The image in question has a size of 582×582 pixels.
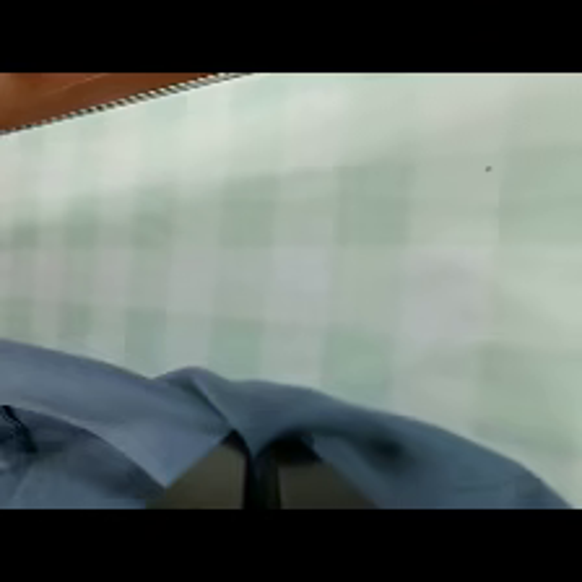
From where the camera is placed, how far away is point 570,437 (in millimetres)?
231

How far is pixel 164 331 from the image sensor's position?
14.72 inches

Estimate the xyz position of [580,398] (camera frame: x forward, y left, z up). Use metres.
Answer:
(0.229, -0.125, -0.029)

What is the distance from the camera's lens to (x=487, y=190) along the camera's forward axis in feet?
0.832

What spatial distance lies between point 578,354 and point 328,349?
0.111 metres

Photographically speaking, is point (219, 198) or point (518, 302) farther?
point (219, 198)

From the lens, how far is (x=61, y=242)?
1.470ft

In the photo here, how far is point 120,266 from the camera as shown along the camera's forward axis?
403 mm

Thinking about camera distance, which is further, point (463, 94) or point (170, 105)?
point (170, 105)

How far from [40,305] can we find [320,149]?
264 mm

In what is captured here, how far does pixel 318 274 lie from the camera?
0.305 meters

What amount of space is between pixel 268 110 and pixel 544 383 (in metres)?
0.199

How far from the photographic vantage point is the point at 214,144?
35.3 cm

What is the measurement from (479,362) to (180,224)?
0.198 m

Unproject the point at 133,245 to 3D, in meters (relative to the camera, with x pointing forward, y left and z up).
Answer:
(0.395, 0.079, 0.052)

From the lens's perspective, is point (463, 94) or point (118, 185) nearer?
point (463, 94)

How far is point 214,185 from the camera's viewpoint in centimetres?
35.2

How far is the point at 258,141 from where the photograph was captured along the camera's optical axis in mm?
332

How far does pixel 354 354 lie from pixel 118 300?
183 millimetres

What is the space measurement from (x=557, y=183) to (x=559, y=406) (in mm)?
88

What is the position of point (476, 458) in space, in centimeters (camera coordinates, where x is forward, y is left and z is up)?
(25.0, -9.4, -5.7)
